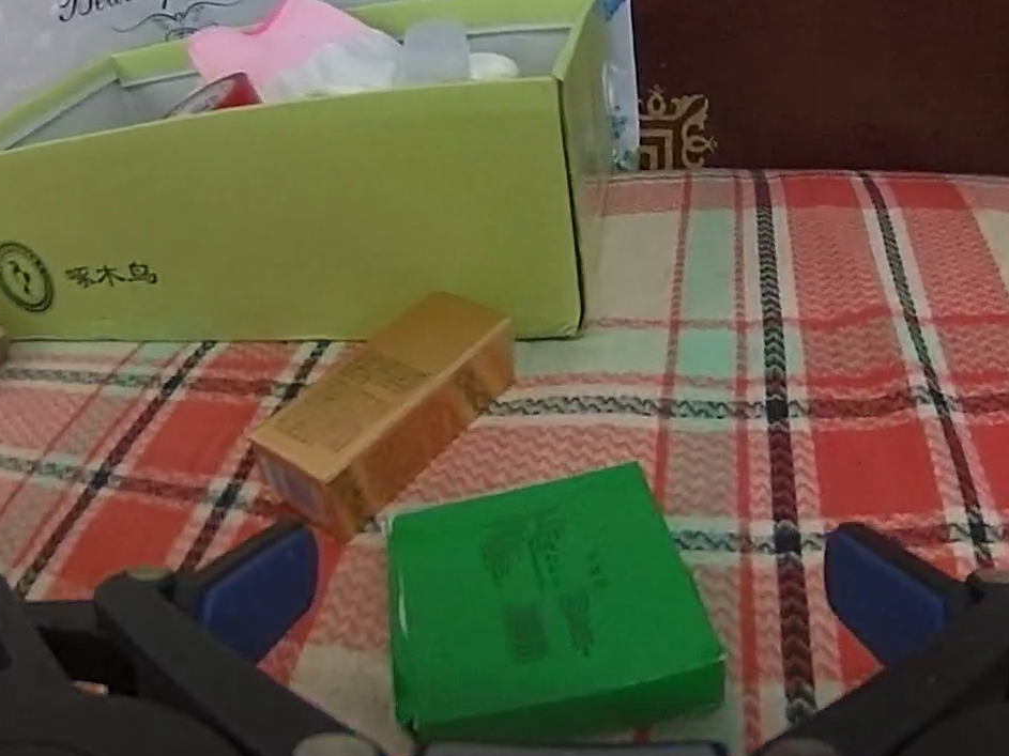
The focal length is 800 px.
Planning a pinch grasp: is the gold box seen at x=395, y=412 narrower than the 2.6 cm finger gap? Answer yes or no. no
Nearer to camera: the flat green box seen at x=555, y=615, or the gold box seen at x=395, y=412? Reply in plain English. The flat green box, it seems.
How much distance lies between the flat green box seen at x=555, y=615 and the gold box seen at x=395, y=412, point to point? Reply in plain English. Close to 7.7 cm.
